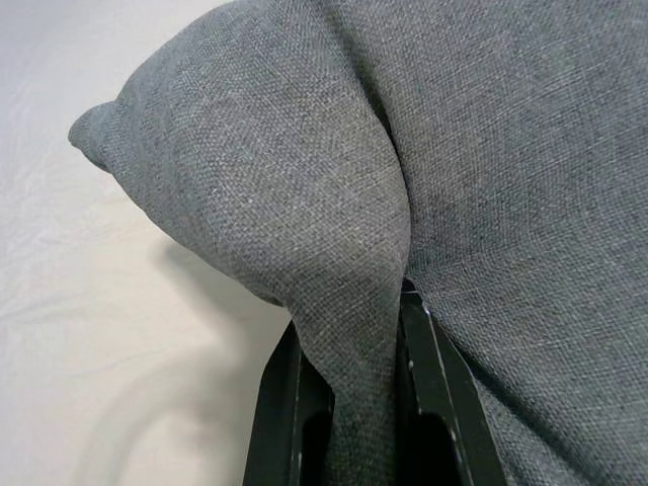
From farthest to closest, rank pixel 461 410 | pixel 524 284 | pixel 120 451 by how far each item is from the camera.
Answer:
pixel 120 451 → pixel 524 284 → pixel 461 410

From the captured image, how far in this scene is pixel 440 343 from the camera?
0.234 feet

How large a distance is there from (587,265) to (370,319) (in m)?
0.05

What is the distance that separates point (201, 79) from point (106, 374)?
0.27 m

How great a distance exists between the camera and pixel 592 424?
2.85 inches

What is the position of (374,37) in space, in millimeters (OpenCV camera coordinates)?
(10, -44, 88)

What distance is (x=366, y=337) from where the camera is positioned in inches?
2.68

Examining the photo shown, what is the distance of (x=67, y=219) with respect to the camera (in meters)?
0.36

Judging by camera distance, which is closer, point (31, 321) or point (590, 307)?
point (590, 307)

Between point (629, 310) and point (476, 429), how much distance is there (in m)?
0.04

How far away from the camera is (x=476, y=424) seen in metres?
0.06

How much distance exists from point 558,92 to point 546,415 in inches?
2.52

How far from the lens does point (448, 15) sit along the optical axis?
85mm

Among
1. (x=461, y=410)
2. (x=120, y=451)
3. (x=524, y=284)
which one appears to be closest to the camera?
(x=461, y=410)

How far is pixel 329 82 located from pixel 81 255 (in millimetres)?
327

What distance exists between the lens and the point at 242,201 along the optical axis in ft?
0.23

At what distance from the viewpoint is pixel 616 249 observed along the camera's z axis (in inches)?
3.31

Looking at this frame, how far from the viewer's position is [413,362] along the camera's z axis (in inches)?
2.66

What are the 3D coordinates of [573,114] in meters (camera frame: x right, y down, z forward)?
(0.051, -0.026, 0.085)

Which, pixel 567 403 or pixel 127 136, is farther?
pixel 127 136

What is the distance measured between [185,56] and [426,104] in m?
0.06

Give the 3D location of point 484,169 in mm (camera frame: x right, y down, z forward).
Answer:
(33, -15, 88)
